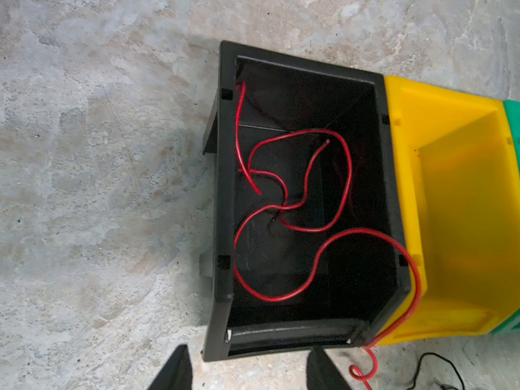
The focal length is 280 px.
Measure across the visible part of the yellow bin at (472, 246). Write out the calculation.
Physical span ≈ 18.2 cm
Opposite edges: (462, 334), (467, 94)
Apparent span = √((467 − 462)² + (334 − 94)²) = 240 px
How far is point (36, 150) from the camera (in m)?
0.20
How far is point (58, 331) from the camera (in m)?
0.18
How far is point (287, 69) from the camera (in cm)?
18.0
